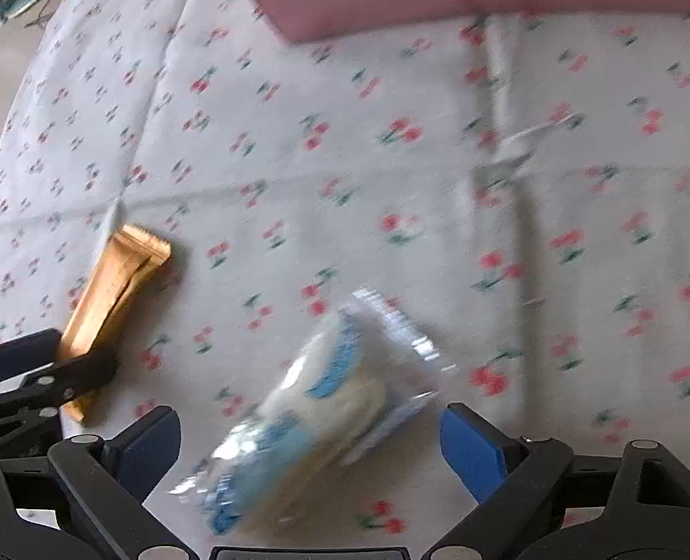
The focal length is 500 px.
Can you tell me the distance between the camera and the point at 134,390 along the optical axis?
0.22 metres

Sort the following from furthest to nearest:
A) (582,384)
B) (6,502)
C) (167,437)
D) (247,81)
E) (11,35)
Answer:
(11,35)
(247,81)
(582,384)
(167,437)
(6,502)

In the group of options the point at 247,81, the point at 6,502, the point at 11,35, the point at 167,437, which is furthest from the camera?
the point at 11,35

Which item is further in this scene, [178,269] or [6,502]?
[178,269]

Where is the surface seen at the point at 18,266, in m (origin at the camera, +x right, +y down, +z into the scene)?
(-0.214, -0.010, 0.278)

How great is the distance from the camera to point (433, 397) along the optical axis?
0.17 meters

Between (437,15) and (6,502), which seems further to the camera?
(437,15)

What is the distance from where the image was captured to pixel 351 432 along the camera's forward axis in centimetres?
16.3

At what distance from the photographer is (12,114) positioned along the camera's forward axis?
34.2 cm

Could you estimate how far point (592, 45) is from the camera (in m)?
0.19

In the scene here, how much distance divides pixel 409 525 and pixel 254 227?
0.14 metres

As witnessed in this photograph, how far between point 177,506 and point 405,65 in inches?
8.69

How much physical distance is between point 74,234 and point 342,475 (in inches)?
8.18

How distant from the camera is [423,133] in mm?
200

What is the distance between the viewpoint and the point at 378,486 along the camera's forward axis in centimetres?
16.6

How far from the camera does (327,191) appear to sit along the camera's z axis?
20.9 centimetres

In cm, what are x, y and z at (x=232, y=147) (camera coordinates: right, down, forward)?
(-5.5, -6.5, 23.4)

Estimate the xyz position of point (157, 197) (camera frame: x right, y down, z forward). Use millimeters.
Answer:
(-96, -43, 244)

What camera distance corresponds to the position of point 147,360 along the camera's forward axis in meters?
0.22

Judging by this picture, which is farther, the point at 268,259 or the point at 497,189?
the point at 268,259

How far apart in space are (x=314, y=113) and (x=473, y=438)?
16.7 centimetres

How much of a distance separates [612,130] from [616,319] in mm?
78

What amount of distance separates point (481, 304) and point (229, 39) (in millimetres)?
208
